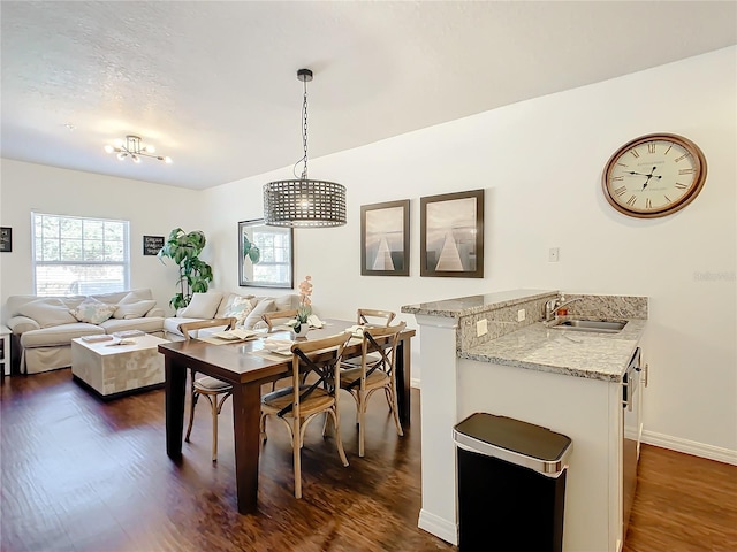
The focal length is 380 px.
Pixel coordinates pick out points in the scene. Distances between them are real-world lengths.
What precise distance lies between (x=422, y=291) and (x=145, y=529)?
9.34 feet

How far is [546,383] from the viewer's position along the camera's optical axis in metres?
1.52

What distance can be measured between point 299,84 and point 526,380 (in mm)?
2521

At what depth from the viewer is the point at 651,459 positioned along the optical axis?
8.23 ft

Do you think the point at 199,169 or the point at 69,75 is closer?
the point at 69,75

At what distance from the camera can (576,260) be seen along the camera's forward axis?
2961mm

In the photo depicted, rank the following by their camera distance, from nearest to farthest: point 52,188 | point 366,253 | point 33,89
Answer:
point 33,89, point 366,253, point 52,188

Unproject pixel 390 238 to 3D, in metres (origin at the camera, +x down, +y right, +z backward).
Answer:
(-0.41, 0.24, -4.10)

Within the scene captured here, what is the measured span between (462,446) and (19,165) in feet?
21.3

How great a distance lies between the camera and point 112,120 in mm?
3504

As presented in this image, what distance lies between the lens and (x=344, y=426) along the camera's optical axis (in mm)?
3045

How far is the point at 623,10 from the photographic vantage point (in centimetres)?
205

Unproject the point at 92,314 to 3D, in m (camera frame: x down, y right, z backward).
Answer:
(0.53, -3.82, -5.21)

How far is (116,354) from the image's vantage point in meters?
3.69

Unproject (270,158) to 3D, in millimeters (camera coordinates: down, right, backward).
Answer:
(-1511, -1260, -4824)

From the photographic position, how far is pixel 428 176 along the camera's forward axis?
12.5 ft

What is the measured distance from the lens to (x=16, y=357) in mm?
4543

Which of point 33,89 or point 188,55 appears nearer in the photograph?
point 188,55

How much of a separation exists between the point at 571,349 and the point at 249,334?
2.16 m

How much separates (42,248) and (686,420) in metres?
7.44

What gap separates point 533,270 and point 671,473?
1595 mm

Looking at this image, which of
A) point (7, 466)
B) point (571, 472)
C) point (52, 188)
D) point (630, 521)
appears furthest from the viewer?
point (52, 188)

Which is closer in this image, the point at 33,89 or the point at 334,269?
the point at 33,89
